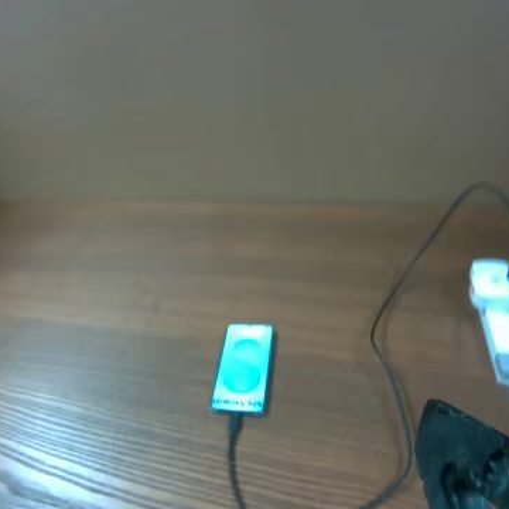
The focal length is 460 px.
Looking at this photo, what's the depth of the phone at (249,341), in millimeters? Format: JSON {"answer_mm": 652}
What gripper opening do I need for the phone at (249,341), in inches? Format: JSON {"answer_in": 3}
